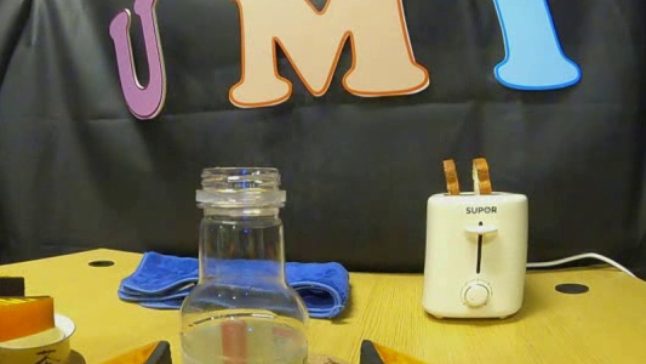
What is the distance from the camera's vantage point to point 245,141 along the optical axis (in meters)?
0.78

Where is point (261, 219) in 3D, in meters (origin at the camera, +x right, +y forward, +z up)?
(-0.025, 0.155, -0.017)

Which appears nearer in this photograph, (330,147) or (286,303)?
(286,303)

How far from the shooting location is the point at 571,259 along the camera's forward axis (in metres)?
0.59

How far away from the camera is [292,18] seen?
30.10 inches

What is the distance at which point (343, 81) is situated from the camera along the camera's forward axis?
73.3 cm

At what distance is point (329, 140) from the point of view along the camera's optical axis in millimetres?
738

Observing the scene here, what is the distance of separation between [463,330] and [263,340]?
0.33 metres

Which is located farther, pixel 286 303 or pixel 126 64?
pixel 126 64

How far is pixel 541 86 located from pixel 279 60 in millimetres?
529

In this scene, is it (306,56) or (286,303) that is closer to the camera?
(286,303)

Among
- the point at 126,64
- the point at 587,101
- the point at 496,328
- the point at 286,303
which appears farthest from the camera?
the point at 126,64

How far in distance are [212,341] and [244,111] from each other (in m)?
0.70

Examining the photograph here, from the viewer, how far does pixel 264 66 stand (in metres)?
0.78

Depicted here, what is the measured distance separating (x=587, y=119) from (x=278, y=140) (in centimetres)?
60.9

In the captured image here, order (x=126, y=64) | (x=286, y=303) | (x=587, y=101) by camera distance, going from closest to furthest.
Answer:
(x=286, y=303)
(x=587, y=101)
(x=126, y=64)

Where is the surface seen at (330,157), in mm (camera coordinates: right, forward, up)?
(14, 737, 53)

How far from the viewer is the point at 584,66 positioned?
23.33 inches

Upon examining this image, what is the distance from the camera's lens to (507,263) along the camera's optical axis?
0.39 meters

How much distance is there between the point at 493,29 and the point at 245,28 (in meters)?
0.53

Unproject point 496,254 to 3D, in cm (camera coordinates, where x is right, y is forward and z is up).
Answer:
(19.5, 39.7, -8.9)

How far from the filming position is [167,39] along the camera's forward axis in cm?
83.7

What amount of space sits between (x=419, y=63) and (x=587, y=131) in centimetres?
35.3
